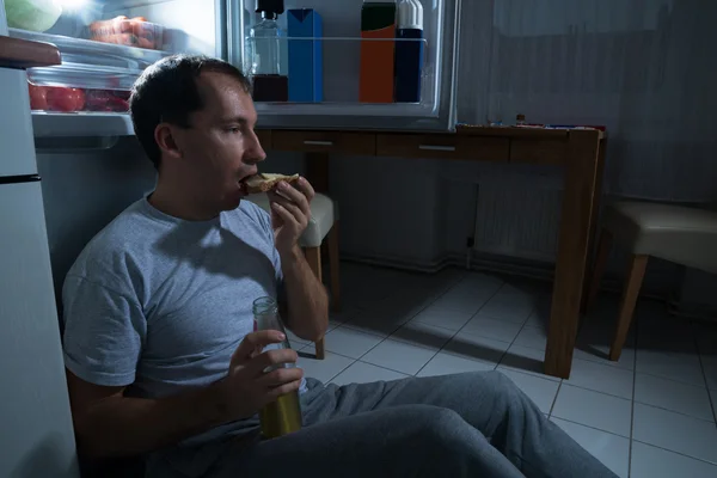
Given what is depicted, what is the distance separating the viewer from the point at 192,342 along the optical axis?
2.20 ft

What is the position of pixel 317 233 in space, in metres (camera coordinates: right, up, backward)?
(-0.13, 0.02, -1.58)

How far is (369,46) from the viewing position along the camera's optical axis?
1.50 metres

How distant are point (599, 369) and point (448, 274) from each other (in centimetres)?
101

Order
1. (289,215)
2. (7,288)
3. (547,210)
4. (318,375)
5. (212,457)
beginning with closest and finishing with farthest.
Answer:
(7,288) → (212,457) → (289,215) → (318,375) → (547,210)

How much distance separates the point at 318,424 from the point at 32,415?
0.31m

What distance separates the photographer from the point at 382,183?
2602mm

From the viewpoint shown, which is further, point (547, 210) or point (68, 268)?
point (547, 210)

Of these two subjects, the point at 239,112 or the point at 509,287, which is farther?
the point at 509,287

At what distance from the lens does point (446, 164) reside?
2254mm

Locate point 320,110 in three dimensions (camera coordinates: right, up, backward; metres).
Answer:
(-0.11, 0.37, -1.46)

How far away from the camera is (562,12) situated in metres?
2.04

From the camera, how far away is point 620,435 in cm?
126

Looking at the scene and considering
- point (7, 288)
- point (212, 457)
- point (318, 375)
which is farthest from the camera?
point (318, 375)

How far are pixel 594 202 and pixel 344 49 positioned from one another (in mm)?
1140

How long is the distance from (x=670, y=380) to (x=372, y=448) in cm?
134

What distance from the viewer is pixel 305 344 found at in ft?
5.69

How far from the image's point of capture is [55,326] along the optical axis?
541 mm

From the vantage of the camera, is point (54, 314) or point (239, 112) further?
point (239, 112)

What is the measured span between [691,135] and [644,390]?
1019 millimetres

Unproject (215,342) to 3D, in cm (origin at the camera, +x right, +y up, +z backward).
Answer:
(-20, -14, -69)

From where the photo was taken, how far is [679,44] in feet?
6.12

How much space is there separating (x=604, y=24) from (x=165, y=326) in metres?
2.04
